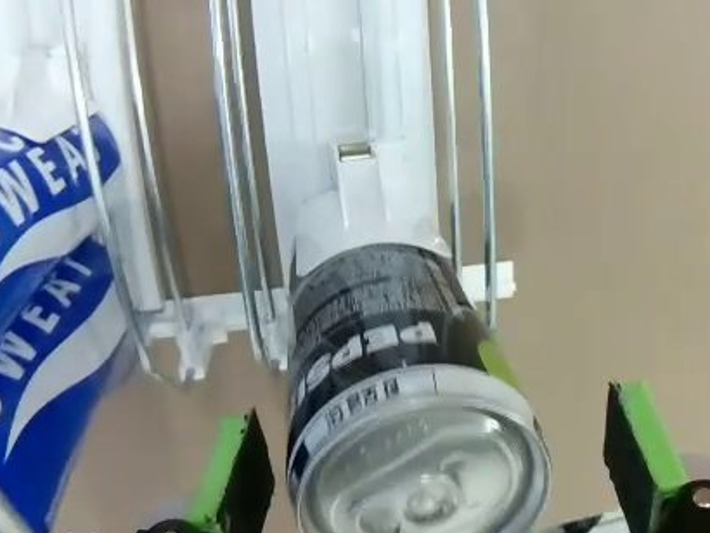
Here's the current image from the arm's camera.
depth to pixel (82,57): 21.5cm
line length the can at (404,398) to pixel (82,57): 18.2cm
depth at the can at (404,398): 11.7cm
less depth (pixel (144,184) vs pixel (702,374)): pixel (144,184)
